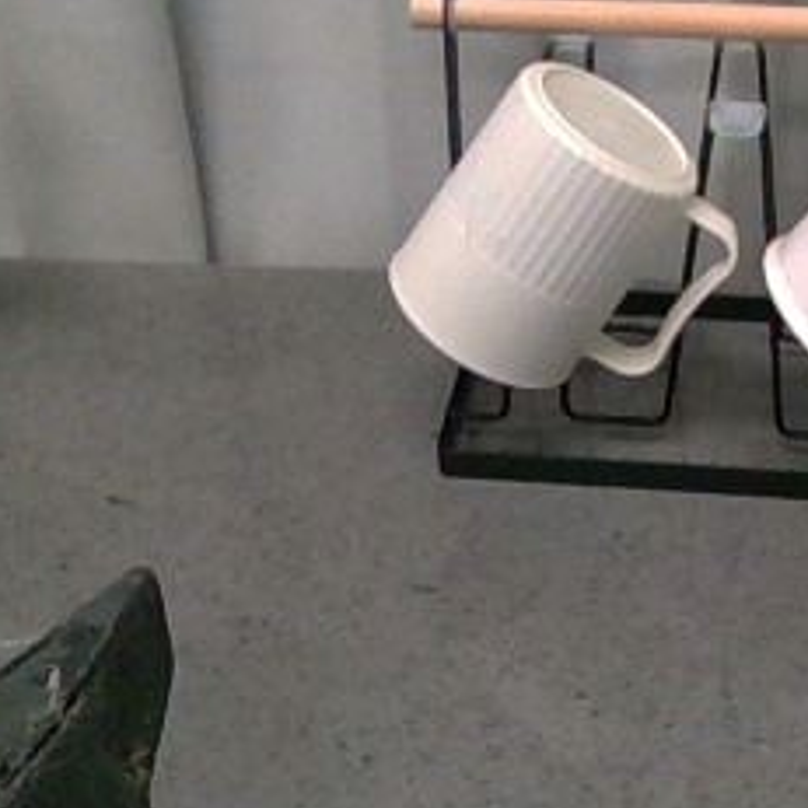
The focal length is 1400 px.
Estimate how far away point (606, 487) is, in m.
0.554
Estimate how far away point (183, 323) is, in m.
0.661
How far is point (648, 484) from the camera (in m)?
0.554
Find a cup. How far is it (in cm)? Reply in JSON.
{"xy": [564, 204], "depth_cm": 47.6}
